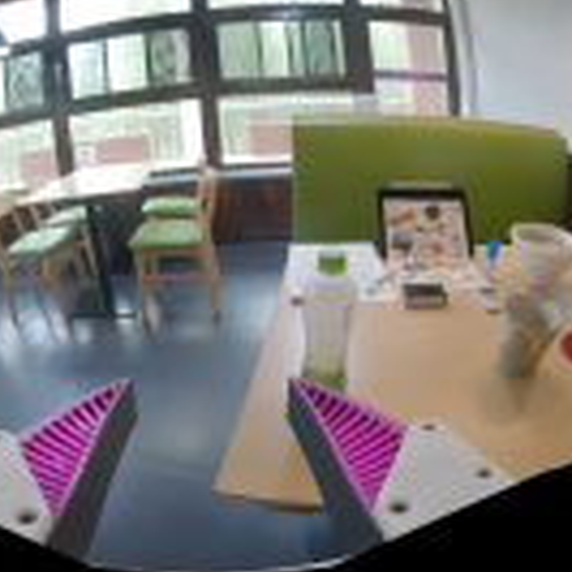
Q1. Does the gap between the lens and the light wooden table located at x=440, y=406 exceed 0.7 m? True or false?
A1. false

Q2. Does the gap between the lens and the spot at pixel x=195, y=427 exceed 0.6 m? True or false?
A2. true

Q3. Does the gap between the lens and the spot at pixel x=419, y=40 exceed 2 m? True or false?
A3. true

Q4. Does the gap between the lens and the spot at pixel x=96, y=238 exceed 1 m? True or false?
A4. true

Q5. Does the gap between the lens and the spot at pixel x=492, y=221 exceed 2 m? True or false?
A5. false

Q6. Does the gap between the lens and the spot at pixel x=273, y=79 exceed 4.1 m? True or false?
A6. false

